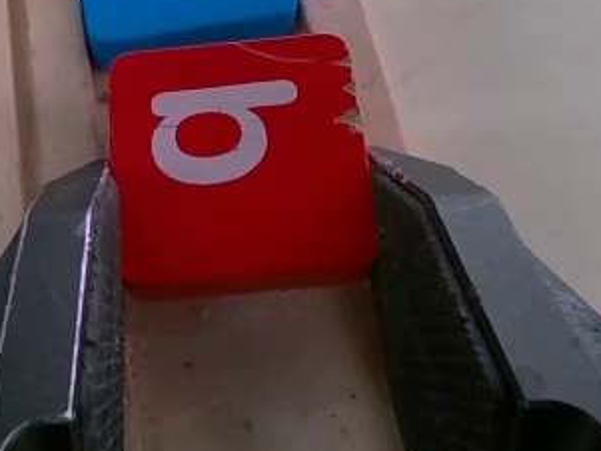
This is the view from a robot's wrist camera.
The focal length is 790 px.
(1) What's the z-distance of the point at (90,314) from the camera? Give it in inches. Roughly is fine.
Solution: 3 in
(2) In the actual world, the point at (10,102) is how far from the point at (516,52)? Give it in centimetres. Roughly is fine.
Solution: 8 cm
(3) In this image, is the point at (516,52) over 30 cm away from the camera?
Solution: no
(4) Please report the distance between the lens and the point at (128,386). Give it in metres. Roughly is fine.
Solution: 0.10 m
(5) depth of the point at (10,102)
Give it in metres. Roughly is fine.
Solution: 0.11 m
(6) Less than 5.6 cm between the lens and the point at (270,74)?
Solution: no
